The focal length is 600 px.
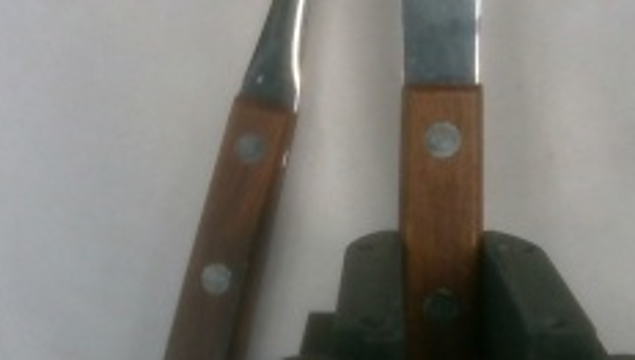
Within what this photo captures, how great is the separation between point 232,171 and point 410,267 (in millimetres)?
54

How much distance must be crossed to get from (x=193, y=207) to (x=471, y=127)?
69 millimetres

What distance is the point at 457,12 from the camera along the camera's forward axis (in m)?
0.089

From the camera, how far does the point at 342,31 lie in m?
0.135

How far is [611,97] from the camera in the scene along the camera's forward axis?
12.7cm

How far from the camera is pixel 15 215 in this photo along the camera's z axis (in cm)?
13.7

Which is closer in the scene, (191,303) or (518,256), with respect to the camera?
(518,256)

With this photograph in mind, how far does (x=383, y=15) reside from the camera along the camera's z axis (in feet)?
0.442

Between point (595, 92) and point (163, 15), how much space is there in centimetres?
9.6

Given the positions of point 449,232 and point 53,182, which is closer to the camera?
point 449,232

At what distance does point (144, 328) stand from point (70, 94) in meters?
0.054

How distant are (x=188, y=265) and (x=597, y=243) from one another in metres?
0.088

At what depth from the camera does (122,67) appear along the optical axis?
0.456 ft

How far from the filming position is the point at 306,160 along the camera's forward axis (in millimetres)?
132

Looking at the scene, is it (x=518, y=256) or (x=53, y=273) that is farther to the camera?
(x=53, y=273)

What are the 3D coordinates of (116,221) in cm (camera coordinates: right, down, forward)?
(-4.3, 0.9, 13.5)

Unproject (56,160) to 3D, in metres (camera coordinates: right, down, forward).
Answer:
(-0.056, -0.004, 0.138)

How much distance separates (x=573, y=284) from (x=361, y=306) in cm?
7.0

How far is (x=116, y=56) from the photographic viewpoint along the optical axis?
14.0cm

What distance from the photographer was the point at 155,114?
0.449ft

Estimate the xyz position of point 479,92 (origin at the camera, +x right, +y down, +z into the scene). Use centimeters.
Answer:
(2.4, -1.3, 8.7)
